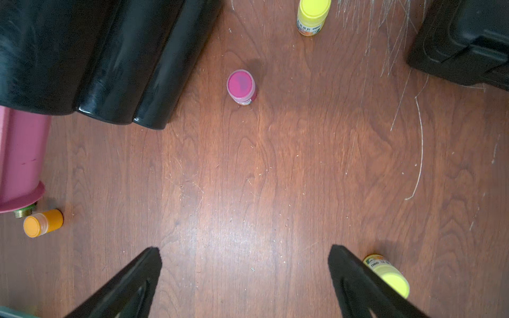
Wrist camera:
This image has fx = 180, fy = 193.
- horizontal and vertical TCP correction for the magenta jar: Left 0.009 metres and up 0.063 metres.
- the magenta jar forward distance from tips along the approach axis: 0.161 metres.
